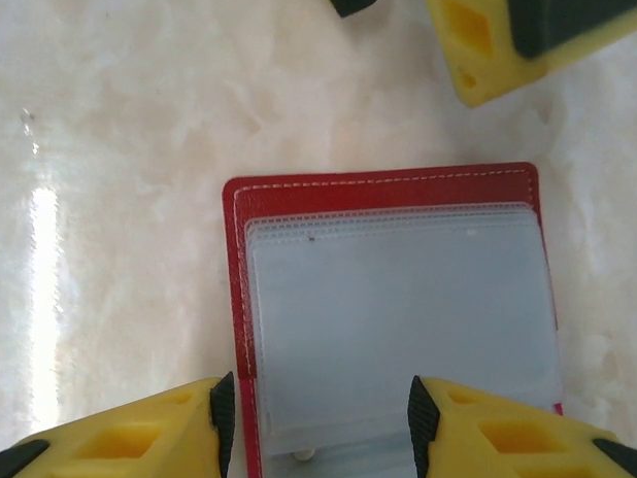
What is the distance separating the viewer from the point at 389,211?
0.411ft

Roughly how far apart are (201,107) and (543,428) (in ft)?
0.394

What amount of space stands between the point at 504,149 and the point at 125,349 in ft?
0.461

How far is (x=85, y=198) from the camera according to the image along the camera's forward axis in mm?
117

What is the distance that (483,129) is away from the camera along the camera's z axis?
14.5cm

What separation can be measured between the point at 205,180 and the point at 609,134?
152 millimetres

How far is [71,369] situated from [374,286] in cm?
8.8

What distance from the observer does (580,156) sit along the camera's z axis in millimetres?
151

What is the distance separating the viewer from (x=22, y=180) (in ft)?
0.376

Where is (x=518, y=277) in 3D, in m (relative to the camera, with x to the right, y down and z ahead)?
(0.063, 0.012, 0.126)

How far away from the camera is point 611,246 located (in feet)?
0.487

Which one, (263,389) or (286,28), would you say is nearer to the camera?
(263,389)

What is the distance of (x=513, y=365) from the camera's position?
0.395ft

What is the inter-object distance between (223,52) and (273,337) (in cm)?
9.1

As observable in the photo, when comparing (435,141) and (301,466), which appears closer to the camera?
(301,466)

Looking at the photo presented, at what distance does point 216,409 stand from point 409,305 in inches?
2.52

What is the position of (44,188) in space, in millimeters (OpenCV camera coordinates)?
(-78, -15, 115)

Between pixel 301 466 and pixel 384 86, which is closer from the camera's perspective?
pixel 301 466

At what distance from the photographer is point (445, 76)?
14.5 centimetres

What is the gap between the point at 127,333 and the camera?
11.4cm

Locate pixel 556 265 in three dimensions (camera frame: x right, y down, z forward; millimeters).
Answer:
(85, 9, 143)
